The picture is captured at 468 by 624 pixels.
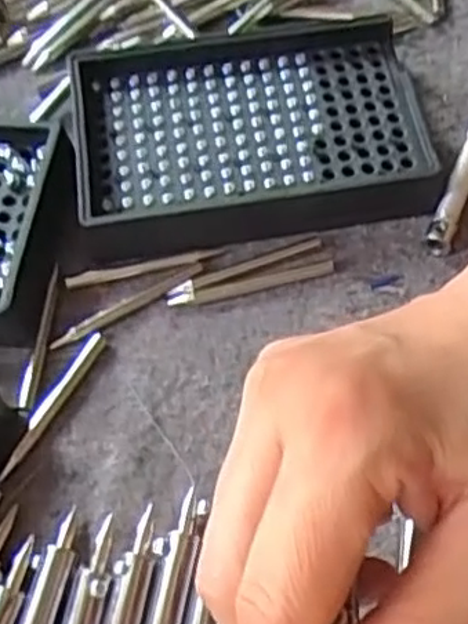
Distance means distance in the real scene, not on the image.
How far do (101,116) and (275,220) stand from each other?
0.088m

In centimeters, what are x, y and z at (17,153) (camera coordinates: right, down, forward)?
(-8.4, -6.1, 33.7)

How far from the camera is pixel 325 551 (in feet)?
0.532

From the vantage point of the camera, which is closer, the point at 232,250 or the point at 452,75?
the point at 232,250

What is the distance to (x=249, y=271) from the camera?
1.055ft

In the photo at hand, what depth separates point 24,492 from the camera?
28.3 cm

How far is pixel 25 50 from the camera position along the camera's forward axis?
1.287 ft

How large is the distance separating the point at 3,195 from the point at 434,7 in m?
0.214

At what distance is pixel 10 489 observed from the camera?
0.283 m

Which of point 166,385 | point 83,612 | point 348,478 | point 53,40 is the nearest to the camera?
point 348,478

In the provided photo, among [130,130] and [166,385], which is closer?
[166,385]

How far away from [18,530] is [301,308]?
128mm

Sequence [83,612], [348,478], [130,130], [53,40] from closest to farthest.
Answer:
[348,478] → [83,612] → [130,130] → [53,40]

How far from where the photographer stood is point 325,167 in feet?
1.090

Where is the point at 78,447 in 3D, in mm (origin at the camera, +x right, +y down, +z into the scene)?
(-54, 48, 291)

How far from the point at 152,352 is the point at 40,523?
0.238ft

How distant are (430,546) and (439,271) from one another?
0.154 meters

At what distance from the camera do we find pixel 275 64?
14.12 inches

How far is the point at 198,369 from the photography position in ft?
0.993

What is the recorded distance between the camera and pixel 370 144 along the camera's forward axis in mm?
335

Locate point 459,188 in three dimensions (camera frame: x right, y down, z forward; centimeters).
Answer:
(9.0, -4.9, 32.7)
